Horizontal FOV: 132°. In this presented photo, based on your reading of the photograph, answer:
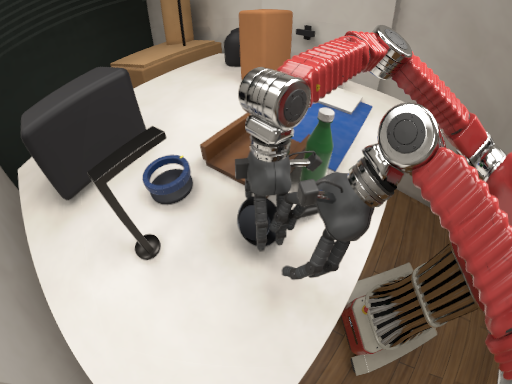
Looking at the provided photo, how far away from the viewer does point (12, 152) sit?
125.7cm

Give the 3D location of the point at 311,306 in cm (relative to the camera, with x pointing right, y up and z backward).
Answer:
(9.8, -20.3, -35.1)

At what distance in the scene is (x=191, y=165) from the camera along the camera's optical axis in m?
0.594

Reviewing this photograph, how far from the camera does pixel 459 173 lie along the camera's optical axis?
5.50 inches

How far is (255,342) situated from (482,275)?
33.2 centimetres

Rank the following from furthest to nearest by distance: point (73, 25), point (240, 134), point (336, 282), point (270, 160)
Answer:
point (73, 25)
point (240, 134)
point (336, 282)
point (270, 160)

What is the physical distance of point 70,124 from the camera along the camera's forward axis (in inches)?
16.47

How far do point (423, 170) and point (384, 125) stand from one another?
63 millimetres

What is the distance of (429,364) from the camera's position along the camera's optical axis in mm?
715

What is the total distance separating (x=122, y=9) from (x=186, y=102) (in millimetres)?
2145

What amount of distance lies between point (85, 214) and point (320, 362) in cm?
117.1

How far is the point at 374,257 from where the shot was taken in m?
1.222

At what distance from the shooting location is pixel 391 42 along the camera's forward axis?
307 millimetres

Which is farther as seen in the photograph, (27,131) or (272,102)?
(27,131)

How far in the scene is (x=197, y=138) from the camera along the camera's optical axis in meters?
0.679

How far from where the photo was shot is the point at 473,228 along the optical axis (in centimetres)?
12.4

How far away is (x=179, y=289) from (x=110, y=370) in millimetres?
224

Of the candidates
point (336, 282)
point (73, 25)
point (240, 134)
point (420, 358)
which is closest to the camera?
point (336, 282)

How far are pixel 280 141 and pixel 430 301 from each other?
79.1 cm

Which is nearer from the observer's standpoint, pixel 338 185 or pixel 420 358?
pixel 338 185

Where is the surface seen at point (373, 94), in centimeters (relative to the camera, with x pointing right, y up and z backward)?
(60.4, 50.2, -95.8)

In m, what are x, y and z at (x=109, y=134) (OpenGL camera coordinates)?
(-0.429, 0.168, -0.539)

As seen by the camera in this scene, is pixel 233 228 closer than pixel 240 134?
Yes
